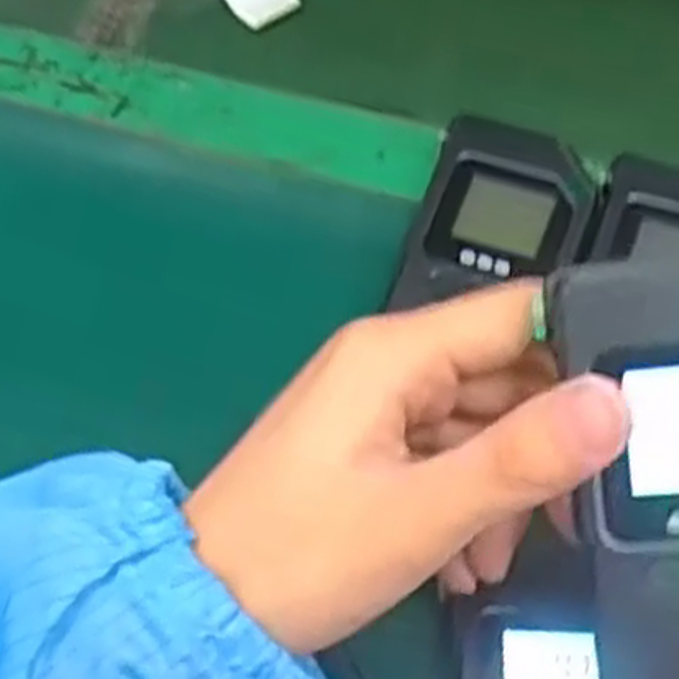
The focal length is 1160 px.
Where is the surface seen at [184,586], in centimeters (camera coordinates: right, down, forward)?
(-3.5, 5.6, 26.2)

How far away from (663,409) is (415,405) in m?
0.06

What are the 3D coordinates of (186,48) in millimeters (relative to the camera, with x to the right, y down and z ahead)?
(-61, -116, 475)

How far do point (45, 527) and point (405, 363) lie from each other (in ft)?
0.31

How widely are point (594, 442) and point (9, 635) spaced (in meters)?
0.14

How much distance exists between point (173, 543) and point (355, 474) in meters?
0.05

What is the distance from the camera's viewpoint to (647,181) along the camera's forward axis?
1.330 feet

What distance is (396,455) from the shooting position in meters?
0.27

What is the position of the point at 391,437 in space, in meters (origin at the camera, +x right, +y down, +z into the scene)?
(0.012, 0.023, 0.273)

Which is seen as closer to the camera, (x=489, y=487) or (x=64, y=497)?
(x=489, y=487)

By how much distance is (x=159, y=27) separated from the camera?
1.573 feet

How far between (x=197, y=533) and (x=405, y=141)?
21.8cm

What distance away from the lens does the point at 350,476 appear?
0.883 ft

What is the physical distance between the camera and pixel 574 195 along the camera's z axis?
0.40 m

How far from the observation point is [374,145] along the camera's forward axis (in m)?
0.44

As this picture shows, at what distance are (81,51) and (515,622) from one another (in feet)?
0.93

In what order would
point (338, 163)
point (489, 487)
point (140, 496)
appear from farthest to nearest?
point (338, 163) → point (140, 496) → point (489, 487)

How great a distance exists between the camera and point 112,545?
0.871 feet

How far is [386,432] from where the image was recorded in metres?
0.27

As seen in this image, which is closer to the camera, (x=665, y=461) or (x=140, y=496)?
(x=665, y=461)

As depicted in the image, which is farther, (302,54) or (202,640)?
(302,54)

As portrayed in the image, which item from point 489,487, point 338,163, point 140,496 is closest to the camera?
point 489,487

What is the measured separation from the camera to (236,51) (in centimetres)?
47.9
